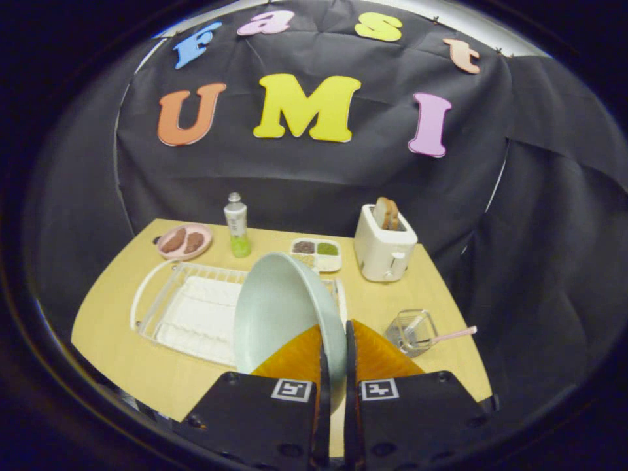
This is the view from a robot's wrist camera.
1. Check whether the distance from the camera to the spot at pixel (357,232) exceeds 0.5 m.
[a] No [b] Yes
b
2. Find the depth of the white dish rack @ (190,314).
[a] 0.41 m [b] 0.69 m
a
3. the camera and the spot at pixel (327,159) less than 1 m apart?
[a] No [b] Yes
b
